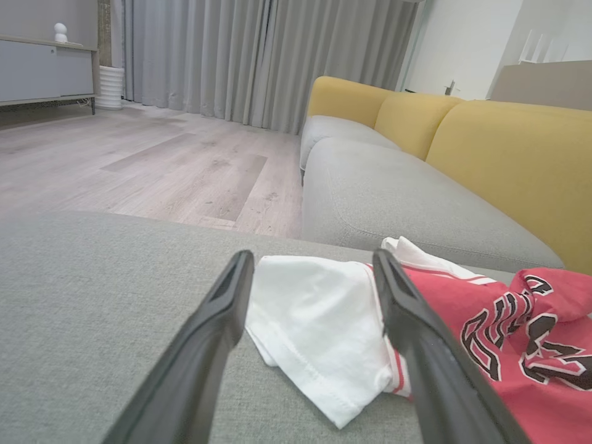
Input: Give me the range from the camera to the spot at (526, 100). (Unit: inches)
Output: 52.7
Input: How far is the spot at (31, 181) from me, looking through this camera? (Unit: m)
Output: 1.233
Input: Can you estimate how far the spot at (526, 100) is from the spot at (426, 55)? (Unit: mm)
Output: 1552
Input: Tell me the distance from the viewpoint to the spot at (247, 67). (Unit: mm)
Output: 3301
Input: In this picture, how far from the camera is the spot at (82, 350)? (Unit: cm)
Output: 19.5
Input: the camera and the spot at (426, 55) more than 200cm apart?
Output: Yes
